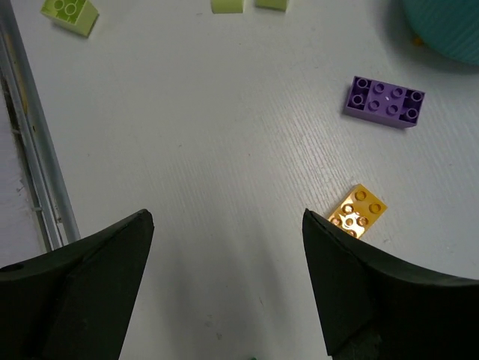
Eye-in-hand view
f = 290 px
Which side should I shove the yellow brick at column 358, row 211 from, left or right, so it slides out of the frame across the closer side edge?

left

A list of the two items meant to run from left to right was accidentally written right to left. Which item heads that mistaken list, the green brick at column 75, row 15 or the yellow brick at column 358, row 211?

the yellow brick

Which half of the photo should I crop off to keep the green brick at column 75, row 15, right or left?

right

